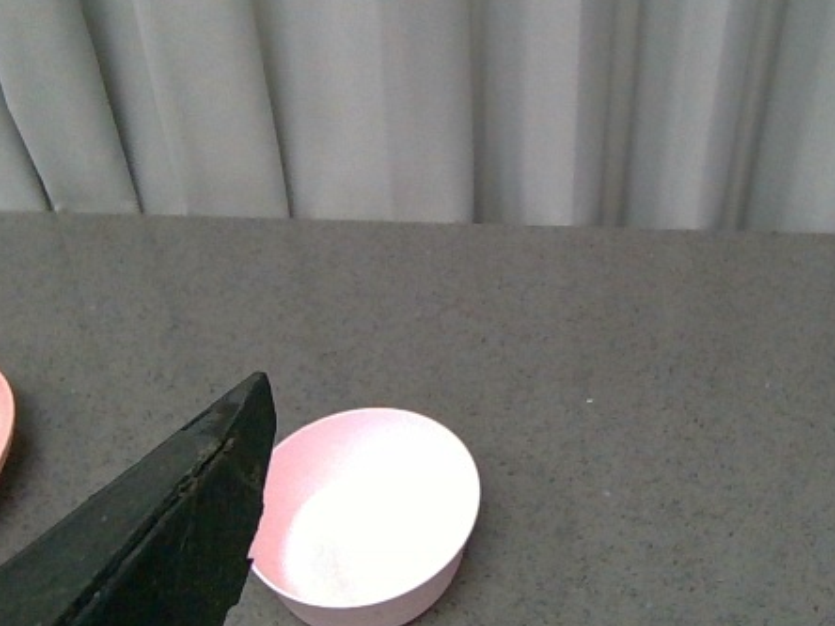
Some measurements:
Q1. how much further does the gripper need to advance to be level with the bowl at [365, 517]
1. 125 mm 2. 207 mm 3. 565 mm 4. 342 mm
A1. 2.

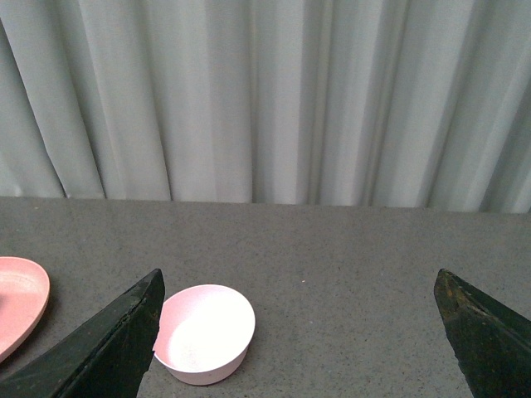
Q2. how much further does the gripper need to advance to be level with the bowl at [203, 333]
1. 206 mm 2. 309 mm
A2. 1.

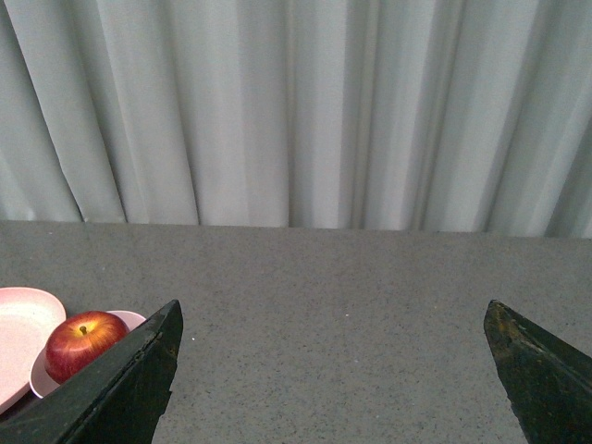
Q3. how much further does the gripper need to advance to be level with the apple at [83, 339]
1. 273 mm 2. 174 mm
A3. 2.

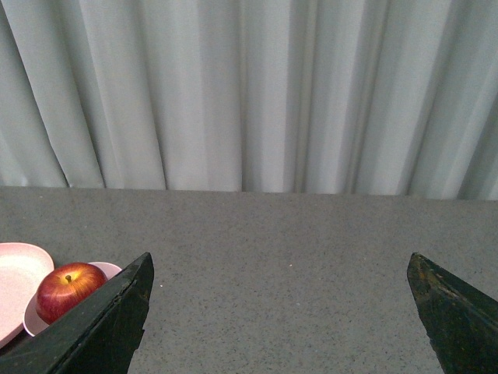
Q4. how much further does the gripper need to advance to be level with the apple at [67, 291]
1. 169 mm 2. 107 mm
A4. 1.

